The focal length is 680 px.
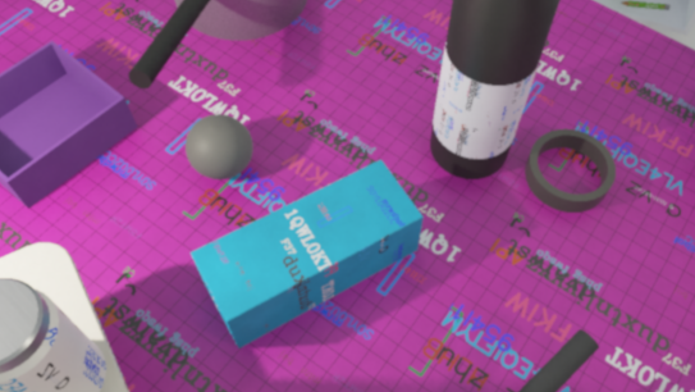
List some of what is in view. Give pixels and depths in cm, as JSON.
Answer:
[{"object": "bottle", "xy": [495, 40], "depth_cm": 55.0}, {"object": "ball", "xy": [219, 146], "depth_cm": 68.0}]

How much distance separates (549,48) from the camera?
0.827m

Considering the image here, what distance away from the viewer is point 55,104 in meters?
0.781

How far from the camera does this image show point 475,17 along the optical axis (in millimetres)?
542

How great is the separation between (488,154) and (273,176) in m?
0.228

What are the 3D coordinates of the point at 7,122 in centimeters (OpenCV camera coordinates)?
(-36.4, -8.0, 76.8)

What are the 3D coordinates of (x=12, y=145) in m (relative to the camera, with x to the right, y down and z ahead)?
(-0.351, -0.054, 0.753)

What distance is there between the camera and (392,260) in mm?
670

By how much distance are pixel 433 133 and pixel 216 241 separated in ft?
0.839

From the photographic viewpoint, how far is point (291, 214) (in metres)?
0.629

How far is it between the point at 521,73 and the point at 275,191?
28.4 centimetres

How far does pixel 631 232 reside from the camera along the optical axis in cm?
69.3

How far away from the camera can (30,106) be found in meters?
0.779

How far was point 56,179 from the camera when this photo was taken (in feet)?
2.367
